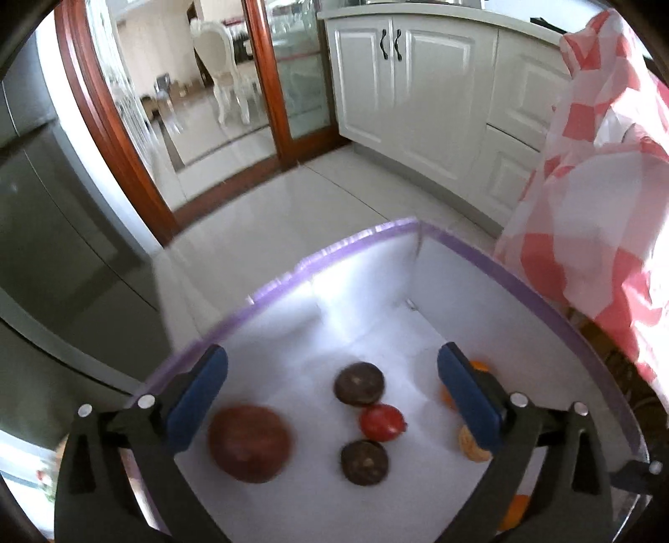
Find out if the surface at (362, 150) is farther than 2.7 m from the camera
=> no
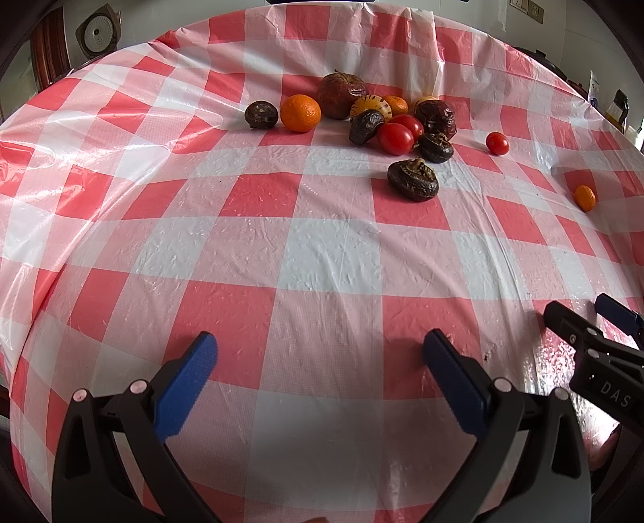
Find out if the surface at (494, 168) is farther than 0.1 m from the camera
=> yes
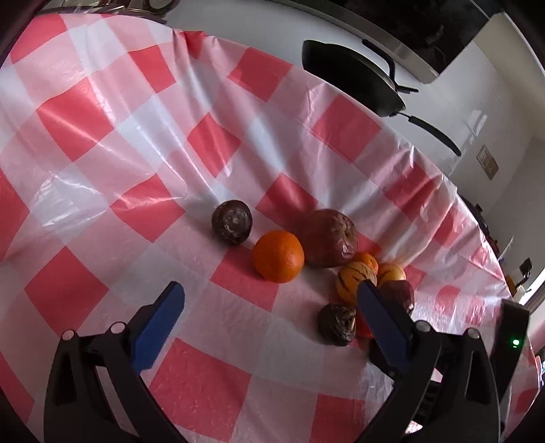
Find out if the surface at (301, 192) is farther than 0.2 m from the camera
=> yes
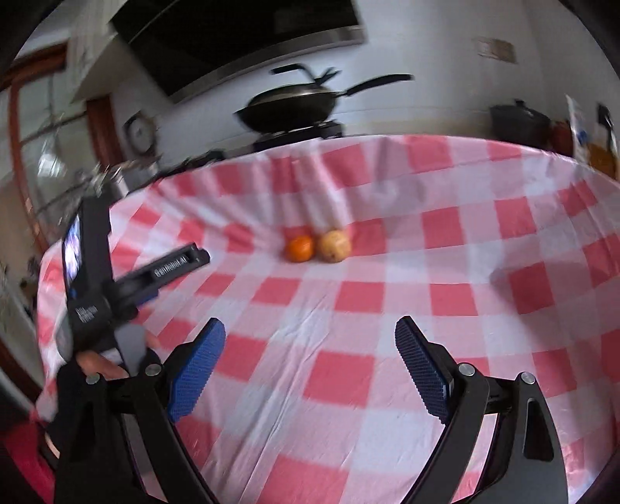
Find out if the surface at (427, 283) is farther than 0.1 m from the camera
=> yes
